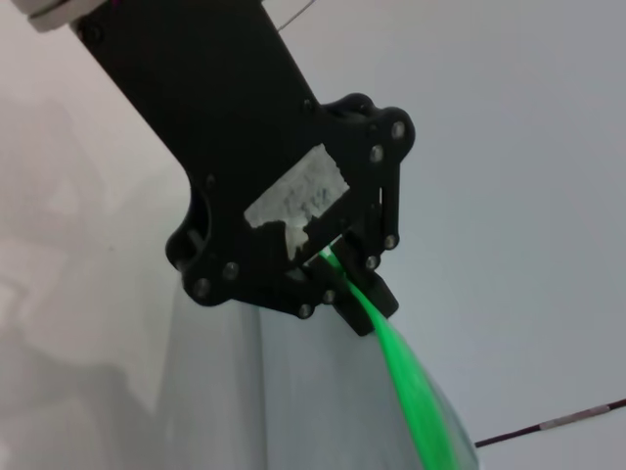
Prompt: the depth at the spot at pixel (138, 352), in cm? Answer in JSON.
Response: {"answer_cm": 32.1}

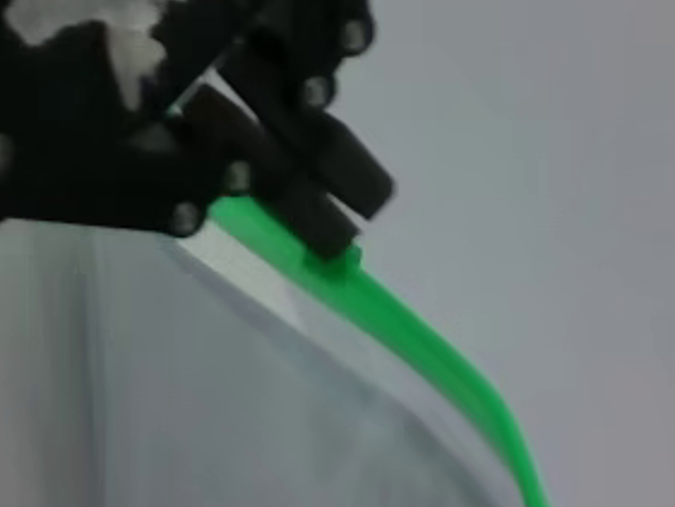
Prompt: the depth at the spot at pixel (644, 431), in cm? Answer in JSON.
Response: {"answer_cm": 43.1}

